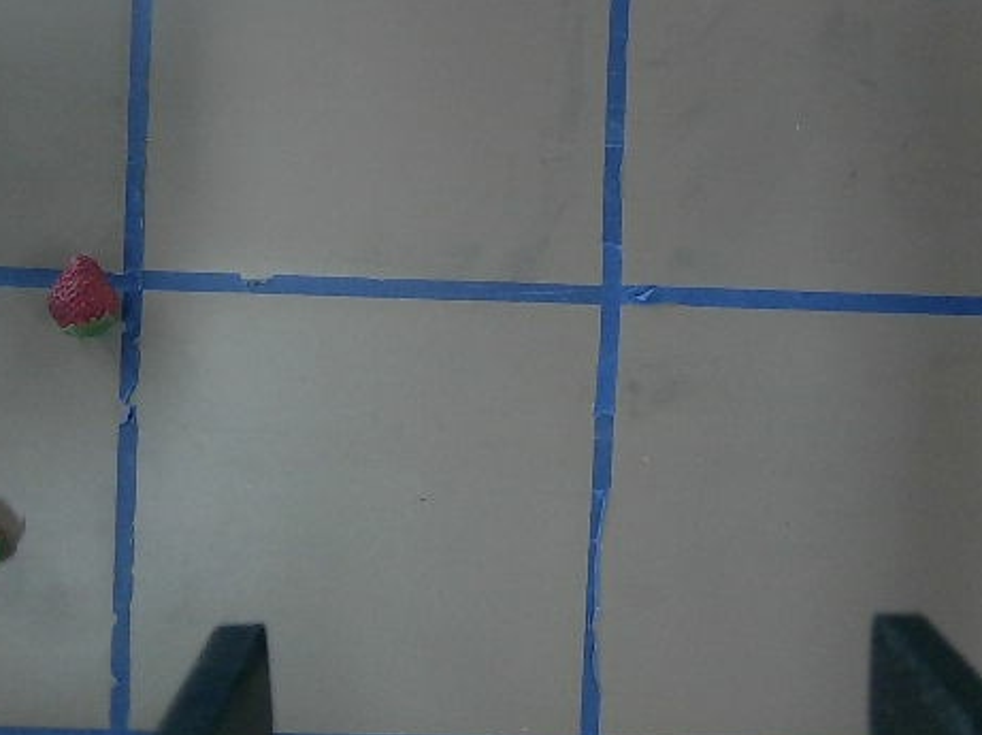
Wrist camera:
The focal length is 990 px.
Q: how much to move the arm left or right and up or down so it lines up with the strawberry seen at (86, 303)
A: 21.1 centimeters left, 1.6 centimeters up
